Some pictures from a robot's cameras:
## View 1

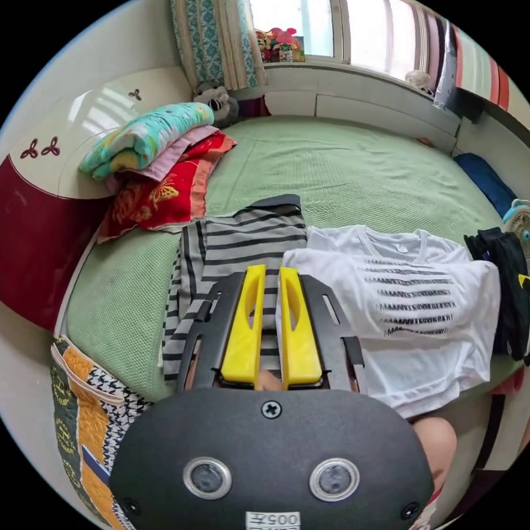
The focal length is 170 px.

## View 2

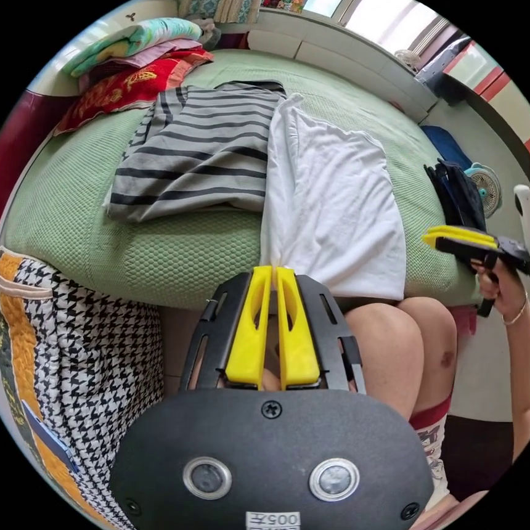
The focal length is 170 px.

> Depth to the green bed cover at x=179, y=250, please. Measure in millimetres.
Approx. 207 millimeters
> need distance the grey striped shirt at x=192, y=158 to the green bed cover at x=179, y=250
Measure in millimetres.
Approx. 126 millimeters
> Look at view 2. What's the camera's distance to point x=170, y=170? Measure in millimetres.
Approx. 188 millimeters
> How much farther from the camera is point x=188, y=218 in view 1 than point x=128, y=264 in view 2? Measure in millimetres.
287 millimeters
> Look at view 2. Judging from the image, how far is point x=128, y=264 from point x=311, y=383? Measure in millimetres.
Approx. 244 millimeters
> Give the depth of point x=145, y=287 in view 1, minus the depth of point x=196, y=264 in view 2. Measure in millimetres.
157 millimeters
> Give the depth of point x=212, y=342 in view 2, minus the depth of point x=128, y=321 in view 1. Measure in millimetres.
-252 millimeters
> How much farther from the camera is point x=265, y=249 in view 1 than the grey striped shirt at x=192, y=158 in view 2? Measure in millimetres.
134 millimeters
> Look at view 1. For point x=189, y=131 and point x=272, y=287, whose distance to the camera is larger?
Point x=189, y=131
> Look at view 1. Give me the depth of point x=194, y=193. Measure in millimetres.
Approx. 498 millimeters
